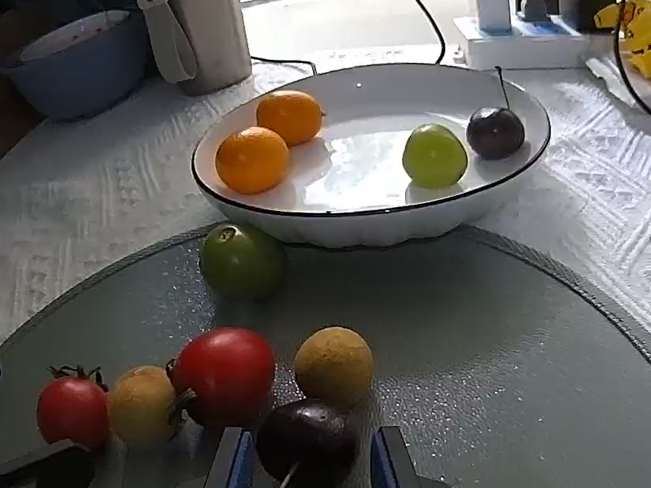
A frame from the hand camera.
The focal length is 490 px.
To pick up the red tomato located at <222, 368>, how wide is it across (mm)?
Maybe 32 millimetres.
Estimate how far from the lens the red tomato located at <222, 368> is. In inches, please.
It's roughly 5.6 inches from the lens.
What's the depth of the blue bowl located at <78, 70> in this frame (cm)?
Estimated at 36.1 centimetres.
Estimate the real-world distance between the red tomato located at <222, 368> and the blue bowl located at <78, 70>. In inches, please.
Estimated: 14.6 inches.
